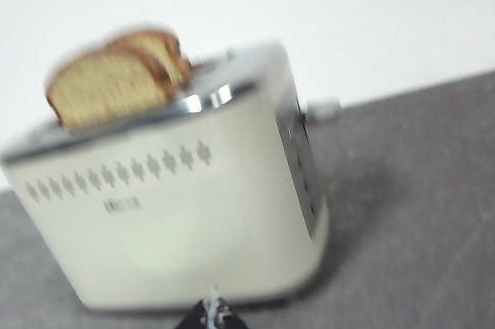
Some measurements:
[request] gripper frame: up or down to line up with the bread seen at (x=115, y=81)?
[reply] up
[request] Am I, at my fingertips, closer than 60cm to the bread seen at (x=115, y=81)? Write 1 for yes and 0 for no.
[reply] 1
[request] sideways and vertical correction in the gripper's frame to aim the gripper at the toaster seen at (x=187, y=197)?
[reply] left: 1.8cm and down: 3.0cm
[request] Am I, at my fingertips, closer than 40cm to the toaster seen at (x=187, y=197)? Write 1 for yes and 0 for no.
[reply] 1
